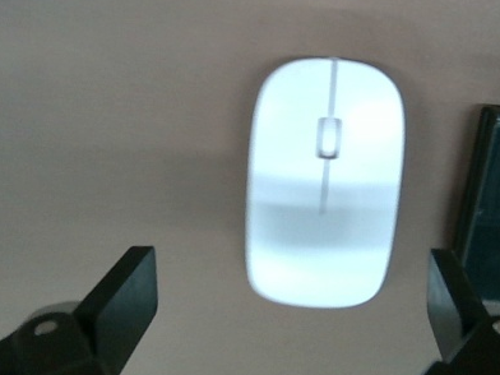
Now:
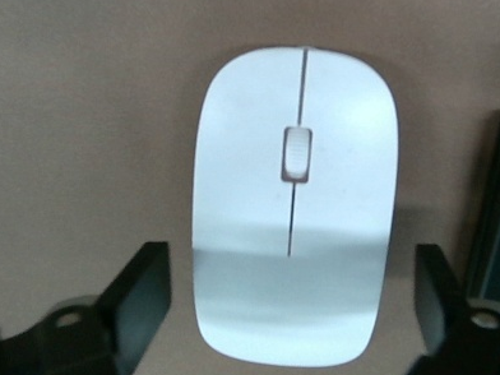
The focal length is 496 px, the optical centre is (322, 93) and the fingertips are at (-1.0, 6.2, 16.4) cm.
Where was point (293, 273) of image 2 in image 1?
[323, 228]
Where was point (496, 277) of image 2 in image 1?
[476, 240]
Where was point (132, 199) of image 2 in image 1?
[194, 176]
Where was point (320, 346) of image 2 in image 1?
[341, 291]
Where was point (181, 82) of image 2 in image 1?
[235, 84]
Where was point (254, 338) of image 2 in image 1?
[291, 283]
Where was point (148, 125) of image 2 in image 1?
[209, 118]
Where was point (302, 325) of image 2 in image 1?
[330, 269]
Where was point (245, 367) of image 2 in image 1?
[280, 308]
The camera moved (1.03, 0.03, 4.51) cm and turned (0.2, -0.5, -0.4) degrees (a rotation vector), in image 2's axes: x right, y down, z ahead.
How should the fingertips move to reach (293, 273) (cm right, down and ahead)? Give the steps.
Same point in image 1: (323, 228)
Lens distortion: small
With the camera's turn undone = (323, 228) rotated by (-0.2, 0.5, 0.4) degrees = (326, 230)
Parallax in y = 230 - 273 = -43 px
Pixels from centre = 230 - 93 = 137 px
Depth = (focal length · move down - pixels from centre · move ahead) / parallax = (496 · 0.03 - 137 · 4.51) / (-43) = (14.88 - 617.87) / (-43) = -602.99 / (-43) = 14.0 cm
Right of the camera = (x - centre x) · depth / focal length = (293 - 322) · 14.0 / 496 = -0.8 cm
Down from the camera = (y - centre y) · depth / focal length = (273 - 93) · 14.0 / 496 = 5.1 cm
Offset = (right, down, depth) - fingertips = (-0.8, 5.1, 14.0) - (-1.0, 6.2, 16.4) = (0.2, -1.1, -2.4) cm
If I closed now, would that point be between the fingertips? maybe
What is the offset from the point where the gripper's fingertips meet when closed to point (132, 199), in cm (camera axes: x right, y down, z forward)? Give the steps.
Same point in image 1: (194, 176)
Lens distortion: small
With the camera's turn undone = (194, 176) rotated by (-0.2, 0.5, 0.4) degrees = (198, 177)
Parallax in x = 198 - 132 = 66 px
Pixels from centre = 198 - 322 = -124 px
Depth = (focal length · move right - pixels from centre · move ahead) / parallax = (496 · 1.03 - (-124) · 4.51) / 66 = (510.88 - (-559.24)) / 66 = 1070.12 / 66 = 16.2 cm
Right of the camera = (x - centre x) · depth / focal length = (132 - 322) · 16.2 / 496 = -6.2 cm
Down from the camera = (y - centre y) · depth / focal length = (199 - 93) · 16.2 / 496 = 3.5 cm
Offset = (right, down, depth) - fingertips = (-6.2, 3.5, 16.2) - (-1.0, 6.2, 16.4) = (-5.2, -2.7, -0.2) cm
If I closed now, would that point be between the fingertips? no
